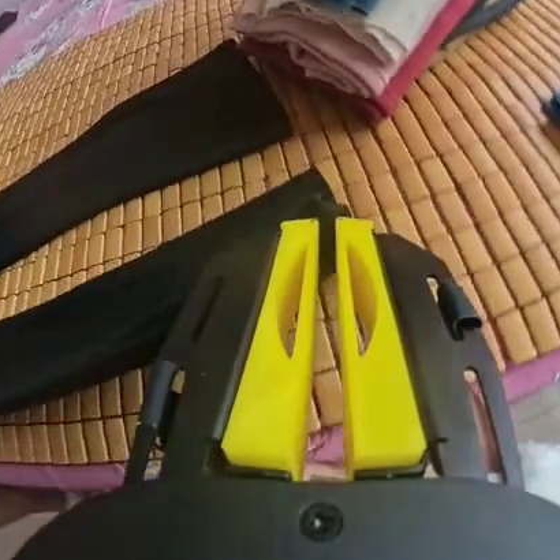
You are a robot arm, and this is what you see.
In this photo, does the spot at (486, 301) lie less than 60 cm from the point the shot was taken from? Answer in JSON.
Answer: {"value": true}
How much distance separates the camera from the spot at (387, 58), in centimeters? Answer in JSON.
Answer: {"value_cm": 29.5}
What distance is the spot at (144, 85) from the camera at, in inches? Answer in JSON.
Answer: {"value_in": 21.9}
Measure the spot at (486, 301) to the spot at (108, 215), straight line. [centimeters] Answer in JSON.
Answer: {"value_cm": 42.6}
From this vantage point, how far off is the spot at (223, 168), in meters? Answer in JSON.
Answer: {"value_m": 0.423}
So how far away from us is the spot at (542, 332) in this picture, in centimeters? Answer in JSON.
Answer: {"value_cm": 25.9}
